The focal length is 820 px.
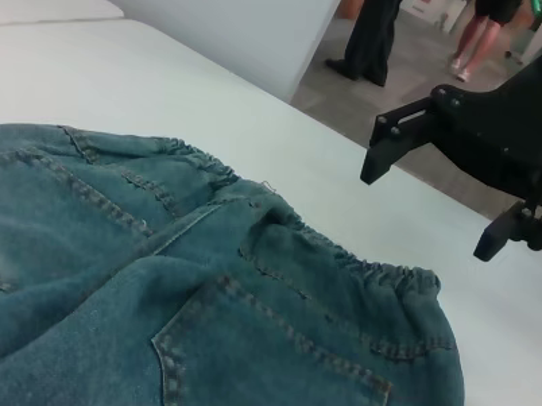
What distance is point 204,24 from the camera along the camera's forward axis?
927 mm

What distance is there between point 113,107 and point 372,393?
338 millimetres

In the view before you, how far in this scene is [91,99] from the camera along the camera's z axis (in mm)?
648

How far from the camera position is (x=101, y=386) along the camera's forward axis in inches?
12.53

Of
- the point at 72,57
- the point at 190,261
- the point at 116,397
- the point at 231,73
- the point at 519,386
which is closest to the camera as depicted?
the point at 116,397

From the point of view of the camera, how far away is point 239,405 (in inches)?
14.72

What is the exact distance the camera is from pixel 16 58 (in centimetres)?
65.1

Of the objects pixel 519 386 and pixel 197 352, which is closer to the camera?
pixel 197 352

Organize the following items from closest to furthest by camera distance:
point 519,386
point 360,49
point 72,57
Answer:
point 519,386 < point 72,57 < point 360,49

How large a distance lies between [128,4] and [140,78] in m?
0.235

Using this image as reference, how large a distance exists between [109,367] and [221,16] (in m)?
0.652

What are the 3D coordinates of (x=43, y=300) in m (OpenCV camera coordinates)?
(-0.096, 0.041, 0.344)

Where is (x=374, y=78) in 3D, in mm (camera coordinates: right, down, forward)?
(542, -653, 4379)

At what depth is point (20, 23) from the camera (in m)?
0.731

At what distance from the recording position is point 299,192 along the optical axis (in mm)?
672

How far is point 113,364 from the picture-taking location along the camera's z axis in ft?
1.075

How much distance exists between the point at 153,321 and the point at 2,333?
7.3 centimetres

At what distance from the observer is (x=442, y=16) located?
6.462 meters

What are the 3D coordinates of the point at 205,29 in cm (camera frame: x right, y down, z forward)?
(-7.3, -19.5, 92.7)

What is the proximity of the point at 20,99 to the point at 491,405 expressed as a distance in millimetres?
379

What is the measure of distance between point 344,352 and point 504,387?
0.454ft

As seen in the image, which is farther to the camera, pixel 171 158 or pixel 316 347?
pixel 171 158

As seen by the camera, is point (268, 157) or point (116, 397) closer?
point (116, 397)
